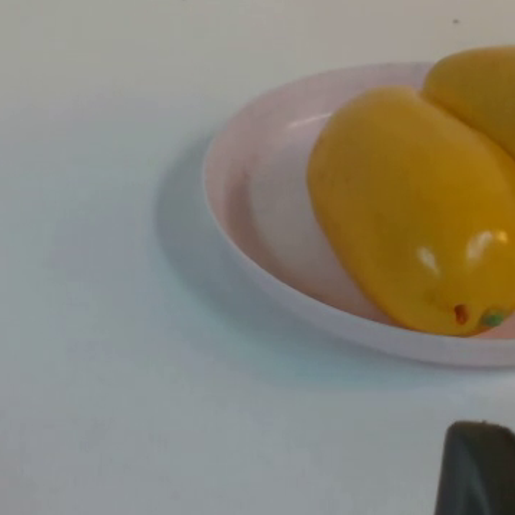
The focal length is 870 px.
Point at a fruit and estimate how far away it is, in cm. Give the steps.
Location: (429, 213)
Endpoints: (356, 280), (492, 143)
Size in pixels = √((492 − 356)² + (280 − 143)²) = 193 px
Real size ≈ 6.0 cm
Distance from the camera = focal length × real size / size in pixels = 870 × 6.0 / 193 = 27.0 cm
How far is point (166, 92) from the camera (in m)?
0.422
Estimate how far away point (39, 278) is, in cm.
32.3
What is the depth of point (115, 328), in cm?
30.3
